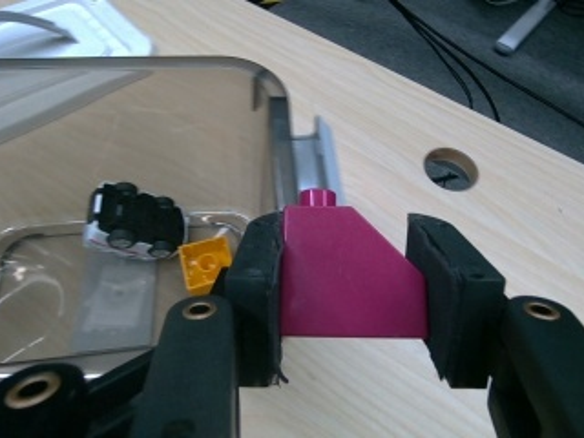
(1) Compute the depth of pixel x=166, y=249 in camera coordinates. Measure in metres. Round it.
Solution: 0.27
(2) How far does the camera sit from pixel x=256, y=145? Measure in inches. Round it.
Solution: 10
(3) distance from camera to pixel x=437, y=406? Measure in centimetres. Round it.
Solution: 25
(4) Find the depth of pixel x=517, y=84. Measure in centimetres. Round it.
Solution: 137
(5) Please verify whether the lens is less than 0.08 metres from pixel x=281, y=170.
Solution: No
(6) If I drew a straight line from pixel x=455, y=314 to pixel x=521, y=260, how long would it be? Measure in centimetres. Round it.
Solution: 27
